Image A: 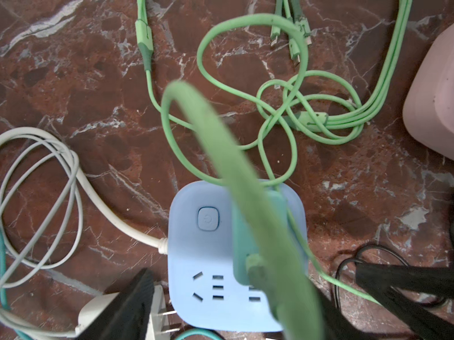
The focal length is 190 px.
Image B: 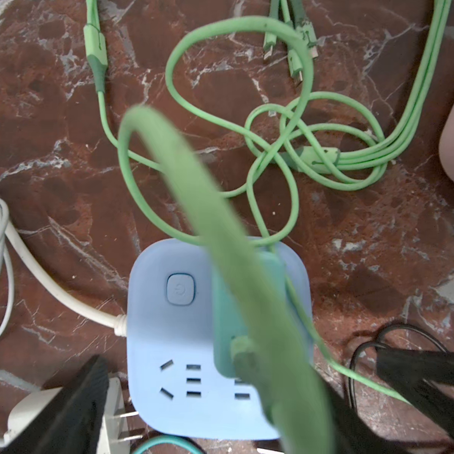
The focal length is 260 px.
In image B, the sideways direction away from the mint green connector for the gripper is right.
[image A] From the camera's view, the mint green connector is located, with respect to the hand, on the left.
